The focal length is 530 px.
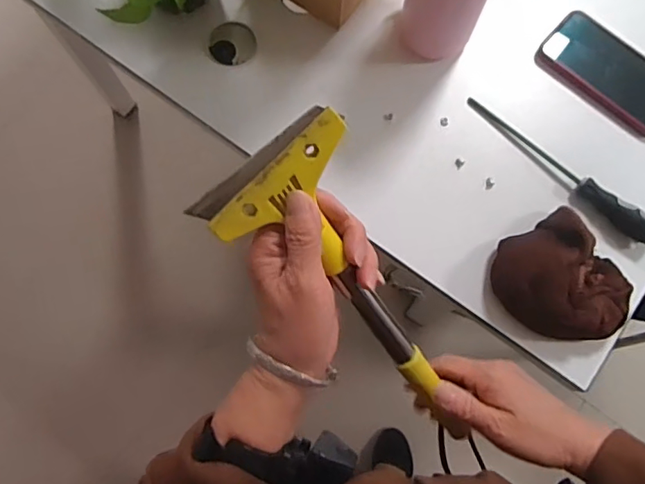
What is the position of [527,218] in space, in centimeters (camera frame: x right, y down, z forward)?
(21.5, -2.5, 55.4)

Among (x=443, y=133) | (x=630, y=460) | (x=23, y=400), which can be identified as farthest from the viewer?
(x=23, y=400)

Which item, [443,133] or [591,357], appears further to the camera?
[443,133]

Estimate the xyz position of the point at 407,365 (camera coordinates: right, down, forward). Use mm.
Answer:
(63, 91, 392)

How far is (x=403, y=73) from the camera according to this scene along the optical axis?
600 millimetres

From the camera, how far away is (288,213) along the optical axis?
313 millimetres

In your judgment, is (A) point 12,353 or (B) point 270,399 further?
(A) point 12,353

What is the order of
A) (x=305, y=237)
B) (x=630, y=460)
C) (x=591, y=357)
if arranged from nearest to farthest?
(x=305, y=237) < (x=630, y=460) < (x=591, y=357)

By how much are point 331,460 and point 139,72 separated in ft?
1.556

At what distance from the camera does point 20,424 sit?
1392 millimetres

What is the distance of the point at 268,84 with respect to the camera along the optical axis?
60.0cm

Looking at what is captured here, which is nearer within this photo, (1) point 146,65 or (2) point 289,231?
(2) point 289,231

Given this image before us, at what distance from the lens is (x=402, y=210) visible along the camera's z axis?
0.567 metres

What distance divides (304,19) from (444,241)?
306 mm

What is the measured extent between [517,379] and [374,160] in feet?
0.909

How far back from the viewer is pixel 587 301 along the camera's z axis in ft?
1.616

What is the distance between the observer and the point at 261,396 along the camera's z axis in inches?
12.51

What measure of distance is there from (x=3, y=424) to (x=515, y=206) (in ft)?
4.724

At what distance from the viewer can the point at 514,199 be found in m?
0.560

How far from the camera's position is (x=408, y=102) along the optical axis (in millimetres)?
591

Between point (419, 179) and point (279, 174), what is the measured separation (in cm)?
29.8

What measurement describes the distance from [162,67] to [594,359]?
0.552 metres

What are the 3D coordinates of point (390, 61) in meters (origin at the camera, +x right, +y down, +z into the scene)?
(0.078, -0.206, 0.601)
